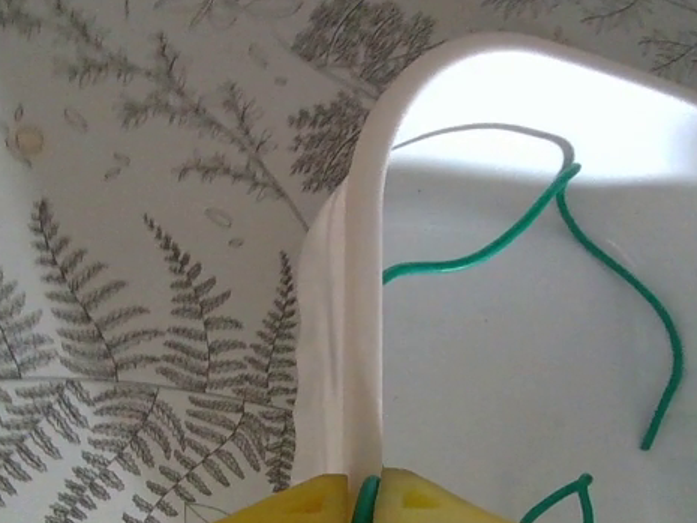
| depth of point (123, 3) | 19cm |
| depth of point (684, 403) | 21cm |
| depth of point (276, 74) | 20cm |
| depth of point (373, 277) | 10cm |
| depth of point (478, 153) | 18cm |
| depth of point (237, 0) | 20cm |
